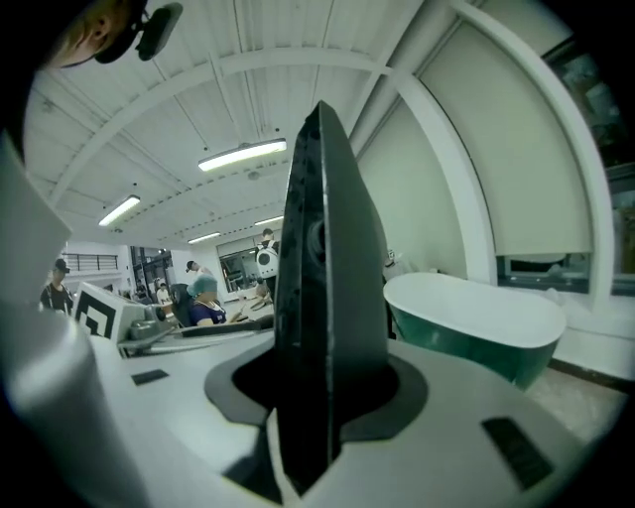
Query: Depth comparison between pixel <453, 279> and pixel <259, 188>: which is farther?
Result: Pixel <259, 188>.
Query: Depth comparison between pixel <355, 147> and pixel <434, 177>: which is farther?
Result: Pixel <355, 147>.
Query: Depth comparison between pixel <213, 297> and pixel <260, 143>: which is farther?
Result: Pixel <260, 143>.
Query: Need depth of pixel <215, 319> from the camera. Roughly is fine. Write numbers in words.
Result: Forty inches.
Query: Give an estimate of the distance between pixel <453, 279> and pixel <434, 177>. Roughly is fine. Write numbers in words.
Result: Thirty-nine inches.
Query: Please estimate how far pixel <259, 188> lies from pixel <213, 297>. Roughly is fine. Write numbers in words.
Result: One hundred ten inches.
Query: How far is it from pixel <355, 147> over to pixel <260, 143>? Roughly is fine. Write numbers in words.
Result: Fifty-nine inches.
